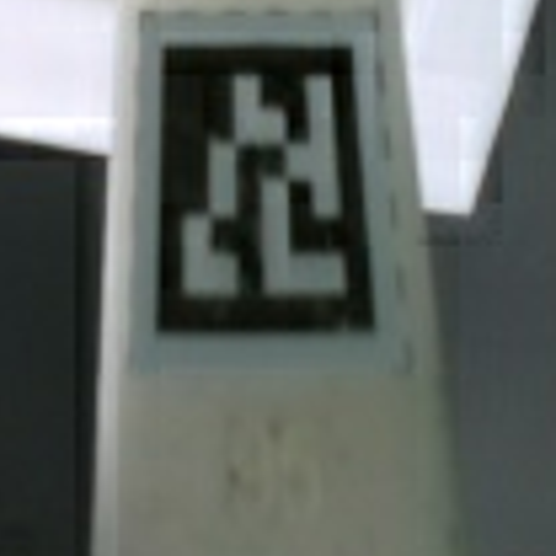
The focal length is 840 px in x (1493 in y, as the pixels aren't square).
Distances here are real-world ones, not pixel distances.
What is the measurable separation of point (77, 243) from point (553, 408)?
0.136m

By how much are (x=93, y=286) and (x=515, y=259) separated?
4.23 inches

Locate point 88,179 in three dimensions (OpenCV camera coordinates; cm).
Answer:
(-4.5, -1.3, 19.7)

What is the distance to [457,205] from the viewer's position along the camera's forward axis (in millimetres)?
167

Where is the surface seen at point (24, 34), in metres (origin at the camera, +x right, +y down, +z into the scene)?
(-0.044, -0.024, 0.142)

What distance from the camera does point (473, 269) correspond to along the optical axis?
220 millimetres

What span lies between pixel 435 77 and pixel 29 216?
0.101 metres

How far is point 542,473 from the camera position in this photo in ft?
0.853

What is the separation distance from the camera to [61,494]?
248 millimetres

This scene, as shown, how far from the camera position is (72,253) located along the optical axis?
207mm

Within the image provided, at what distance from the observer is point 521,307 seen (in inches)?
8.98

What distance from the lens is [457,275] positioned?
221 millimetres

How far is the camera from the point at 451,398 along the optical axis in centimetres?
24.2

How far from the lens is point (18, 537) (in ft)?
0.839

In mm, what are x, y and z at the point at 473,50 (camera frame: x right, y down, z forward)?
(34, -23, 151)

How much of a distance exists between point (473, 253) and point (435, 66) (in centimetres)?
7.1

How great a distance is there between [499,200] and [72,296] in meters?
0.107
